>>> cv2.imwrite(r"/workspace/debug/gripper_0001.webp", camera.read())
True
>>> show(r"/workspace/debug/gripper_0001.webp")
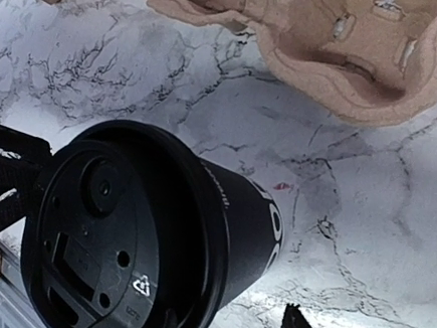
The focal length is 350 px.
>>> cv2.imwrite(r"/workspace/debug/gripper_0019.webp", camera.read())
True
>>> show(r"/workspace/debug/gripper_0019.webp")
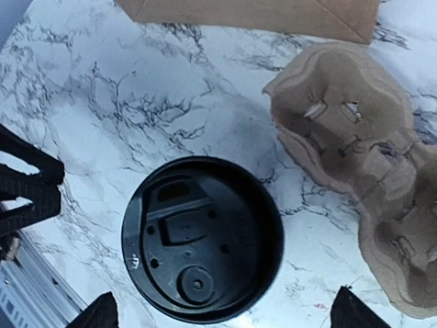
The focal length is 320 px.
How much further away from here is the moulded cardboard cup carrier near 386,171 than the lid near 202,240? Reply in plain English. That's about 4.8 cm.
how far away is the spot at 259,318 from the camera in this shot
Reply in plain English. It's 24.4 cm away.
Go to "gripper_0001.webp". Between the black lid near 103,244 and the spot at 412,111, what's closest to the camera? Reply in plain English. The black lid near 103,244 is nearer the lens.
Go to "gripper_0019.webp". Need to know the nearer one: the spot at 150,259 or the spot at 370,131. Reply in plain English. Should be the spot at 150,259.
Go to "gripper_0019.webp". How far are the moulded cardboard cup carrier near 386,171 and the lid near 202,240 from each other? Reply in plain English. My estimate is 13.3 cm.
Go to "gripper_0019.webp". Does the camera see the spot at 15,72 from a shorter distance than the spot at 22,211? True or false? false
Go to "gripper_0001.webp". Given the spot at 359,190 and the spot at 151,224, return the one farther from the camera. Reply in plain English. Looks like the spot at 359,190.
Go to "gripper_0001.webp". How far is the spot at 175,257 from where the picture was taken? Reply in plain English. It's 9.2 cm away.
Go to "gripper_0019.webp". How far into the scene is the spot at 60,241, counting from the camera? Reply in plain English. It's 31.8 cm away.
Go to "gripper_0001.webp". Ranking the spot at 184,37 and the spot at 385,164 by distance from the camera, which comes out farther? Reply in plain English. The spot at 184,37, by depth.
